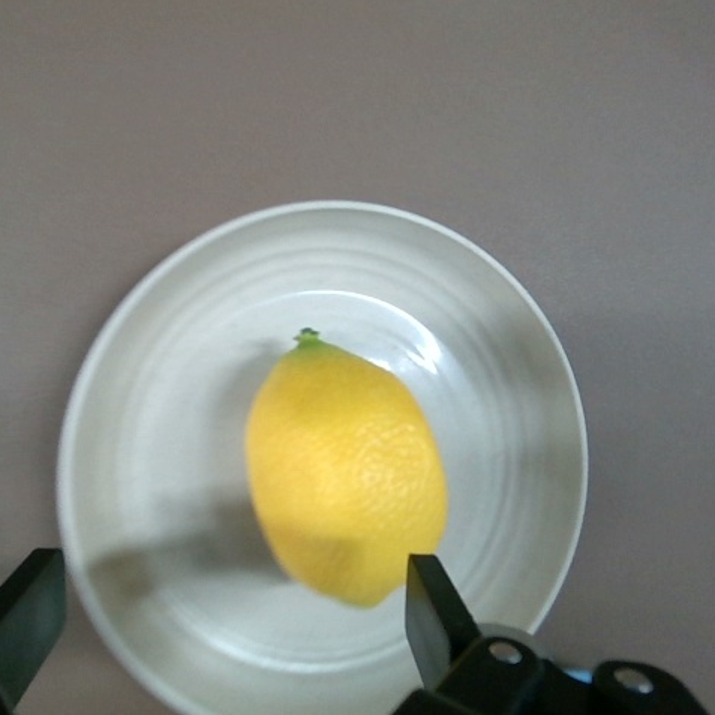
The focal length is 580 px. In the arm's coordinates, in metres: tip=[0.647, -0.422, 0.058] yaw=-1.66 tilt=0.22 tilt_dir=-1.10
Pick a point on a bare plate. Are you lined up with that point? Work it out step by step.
Bare plate: at (180, 583)
Going straight down, the gripper lands at: (219, 534)
Gap right in the image ≈ -0.015 m
Gap up in the image ≈ -0.016 m
Image right, in the arm's axes = (cos(yaw), sin(yaw)) = (cos(-1.66), sin(-1.66)) = (-0.089, -0.996)
Image up, in the arm's axes = (-sin(yaw), cos(yaw)) = (0.996, -0.089)
Move = gap right × image right + gap up × image up = -0.015 × (-0.089, -0.996) + (-0.016) × (0.996, -0.089) = (-0.015, 0.016) m
Goal = tip + move = (0.647, -0.422) + (-0.015, 0.016) = (0.632, -0.406) m
Length of the move = √((-0.015)² + 0.016²) = 0.022 m
Lined up (within 0.02 m)? 0.022 ≥ 0.02, so no
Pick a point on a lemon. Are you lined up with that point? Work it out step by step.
Lemon: at (347, 475)
Going straight down, the gripper lands at: (219, 534)
Gap right in the image ≈ 0.033 m
Gap up in the image ≈ 0.029 m
Image right, in the arm's axes = (cos(yaw), sin(yaw)) = (cos(-1.66), sin(-1.66)) = (-0.089, -0.996)
Image up, in the arm's axes = (-sin(yaw), cos(yaw)) = (0.996, -0.089)
Move = gap right × image right + gap up × image up = 0.033 × (-0.089, -0.996) + 0.029 × (0.996, -0.089) = (0.026, -0.035) m
Goal = tip + move = (0.647, -0.422) + (0.026, -0.035) = (0.673, -0.457) m
Length of the move = √(0.026² + (-0.035)²) = 0.044 m
Lined up (within 0.02 m)? 0.044 ≥ 0.02, so no
